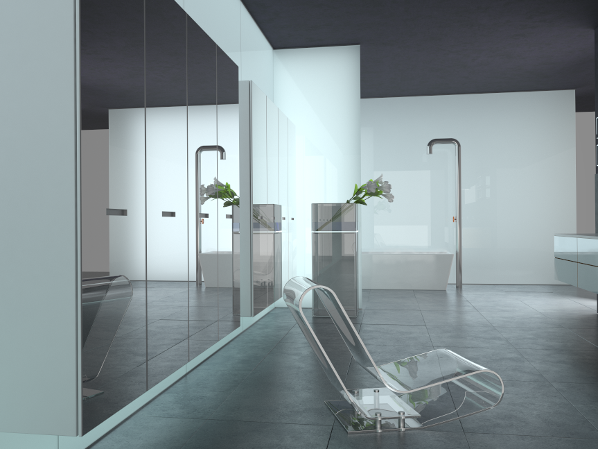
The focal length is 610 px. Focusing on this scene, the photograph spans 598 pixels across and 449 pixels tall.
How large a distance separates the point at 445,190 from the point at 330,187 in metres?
4.30

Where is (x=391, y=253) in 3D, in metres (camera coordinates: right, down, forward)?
(1.74, 0.55, 11.61)

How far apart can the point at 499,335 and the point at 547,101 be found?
274 inches

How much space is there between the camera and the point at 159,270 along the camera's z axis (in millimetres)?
3383

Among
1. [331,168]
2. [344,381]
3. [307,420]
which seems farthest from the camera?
[331,168]

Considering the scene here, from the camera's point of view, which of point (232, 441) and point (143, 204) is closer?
point (143, 204)

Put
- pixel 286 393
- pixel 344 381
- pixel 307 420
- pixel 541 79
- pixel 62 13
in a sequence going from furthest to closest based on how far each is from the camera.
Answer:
pixel 541 79, pixel 344 381, pixel 286 393, pixel 307 420, pixel 62 13

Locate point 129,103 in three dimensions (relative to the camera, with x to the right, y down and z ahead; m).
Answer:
(-0.83, -0.60, 3.00)

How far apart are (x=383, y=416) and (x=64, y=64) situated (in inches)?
102

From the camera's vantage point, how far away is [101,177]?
2694 millimetres

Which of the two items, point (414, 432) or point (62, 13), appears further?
point (414, 432)

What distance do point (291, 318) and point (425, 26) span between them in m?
4.18

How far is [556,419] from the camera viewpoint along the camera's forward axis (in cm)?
389

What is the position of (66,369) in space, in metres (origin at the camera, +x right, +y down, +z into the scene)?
(-0.97, 0.60, 2.52)

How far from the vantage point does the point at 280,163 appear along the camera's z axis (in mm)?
7266

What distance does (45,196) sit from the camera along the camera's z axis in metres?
2.53

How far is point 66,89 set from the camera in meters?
2.52

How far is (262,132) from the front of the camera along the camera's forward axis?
6.19m

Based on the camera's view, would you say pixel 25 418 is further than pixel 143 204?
No

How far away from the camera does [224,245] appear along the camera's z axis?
4.72 meters

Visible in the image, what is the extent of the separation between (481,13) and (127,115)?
593 centimetres

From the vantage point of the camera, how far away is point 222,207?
4668 millimetres

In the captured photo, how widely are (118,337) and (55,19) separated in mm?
1429
